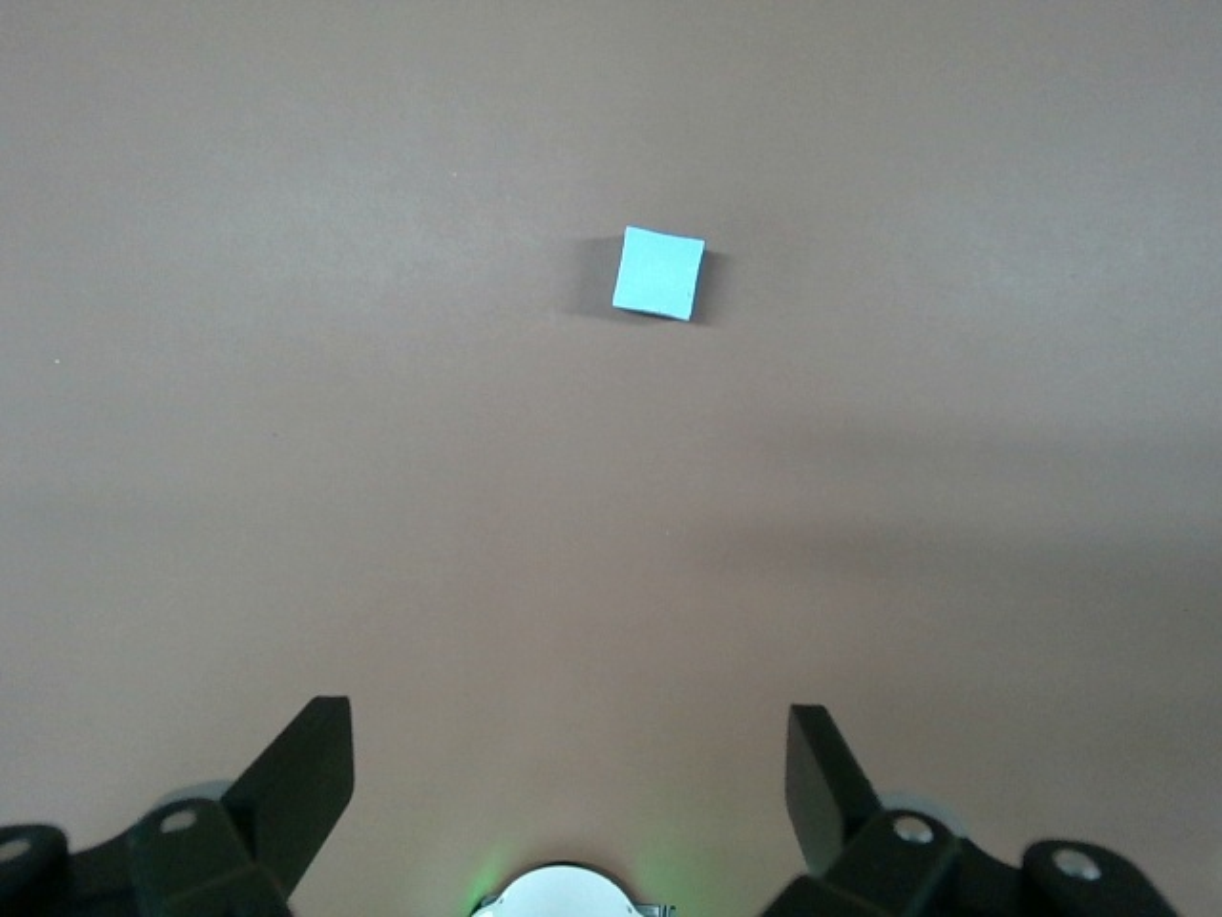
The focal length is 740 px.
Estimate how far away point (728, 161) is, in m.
0.592
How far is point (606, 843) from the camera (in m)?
0.708
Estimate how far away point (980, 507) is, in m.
0.637
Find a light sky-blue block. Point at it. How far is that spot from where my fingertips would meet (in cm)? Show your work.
Where the fingertips would meet: pixel (570, 746), depth ≈ 16.4 cm
Light sky-blue block: pixel (659, 266), depth ≈ 54.9 cm
Forward = object depth - fingertip depth = 54.9 - 16.4 = 38.5 cm
Right of the fingertips ≈ 4.2 cm
Down from the fingertips ≈ -21.1 cm
Total distance = sqrt(forward^2 + right^2 + down^2) = sqrt(38.5^2 + 4.2^2 + (-21.1)^2) = 44.1 cm
